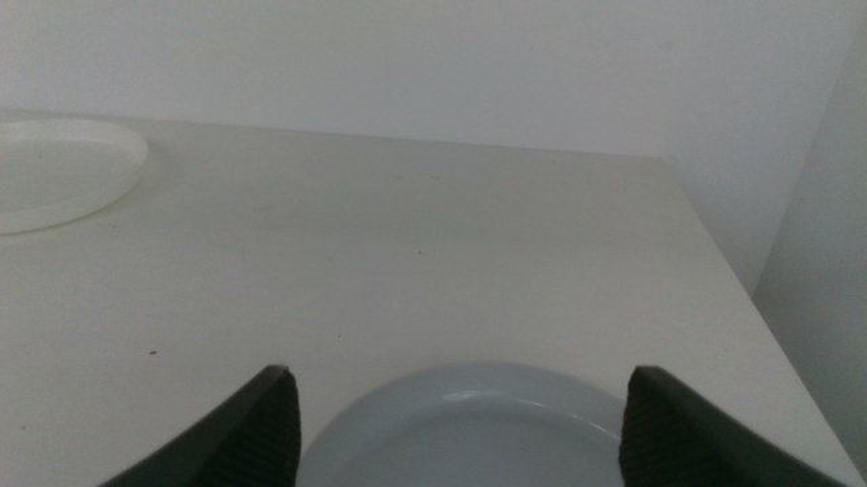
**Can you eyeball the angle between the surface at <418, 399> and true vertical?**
47°

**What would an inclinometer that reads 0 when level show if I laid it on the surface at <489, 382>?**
36°

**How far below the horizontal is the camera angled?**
30°

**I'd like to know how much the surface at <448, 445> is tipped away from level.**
3°

